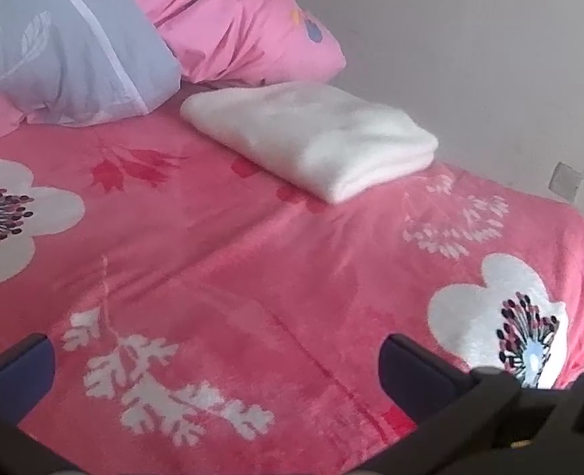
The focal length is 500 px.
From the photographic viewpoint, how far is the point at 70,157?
0.595 m

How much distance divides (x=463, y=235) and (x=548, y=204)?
0.197 meters

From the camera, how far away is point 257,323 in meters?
0.384

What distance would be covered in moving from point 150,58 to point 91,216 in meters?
0.279

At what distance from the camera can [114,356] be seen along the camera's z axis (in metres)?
0.335

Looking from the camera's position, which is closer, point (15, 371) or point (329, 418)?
point (15, 371)

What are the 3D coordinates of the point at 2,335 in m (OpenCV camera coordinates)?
(-0.221, 0.078, 0.336)

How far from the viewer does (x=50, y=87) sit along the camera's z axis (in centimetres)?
58.5

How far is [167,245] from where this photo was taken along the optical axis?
1.518 ft

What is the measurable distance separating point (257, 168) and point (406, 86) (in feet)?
3.367

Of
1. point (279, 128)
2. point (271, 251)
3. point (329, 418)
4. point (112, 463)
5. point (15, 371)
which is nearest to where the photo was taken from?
point (15, 371)

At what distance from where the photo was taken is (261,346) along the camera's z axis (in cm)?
36.4

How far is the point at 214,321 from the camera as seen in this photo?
0.380 m

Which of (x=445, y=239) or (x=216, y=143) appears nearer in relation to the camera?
(x=445, y=239)

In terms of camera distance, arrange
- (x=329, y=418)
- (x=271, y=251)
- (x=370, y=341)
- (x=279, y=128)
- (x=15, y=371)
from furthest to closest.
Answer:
(x=279, y=128), (x=271, y=251), (x=370, y=341), (x=329, y=418), (x=15, y=371)

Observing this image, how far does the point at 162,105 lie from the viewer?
750 mm

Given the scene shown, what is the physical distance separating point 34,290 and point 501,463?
0.402 meters

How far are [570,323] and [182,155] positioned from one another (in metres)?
0.519

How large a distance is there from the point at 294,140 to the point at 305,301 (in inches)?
9.32

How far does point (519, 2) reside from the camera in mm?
1151

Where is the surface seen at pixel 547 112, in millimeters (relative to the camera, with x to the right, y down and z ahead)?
(719, -332, 1232)

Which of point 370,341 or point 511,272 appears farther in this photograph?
point 511,272

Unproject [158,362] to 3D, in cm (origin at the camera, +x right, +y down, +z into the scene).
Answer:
(-9.2, 8.9, 33.5)
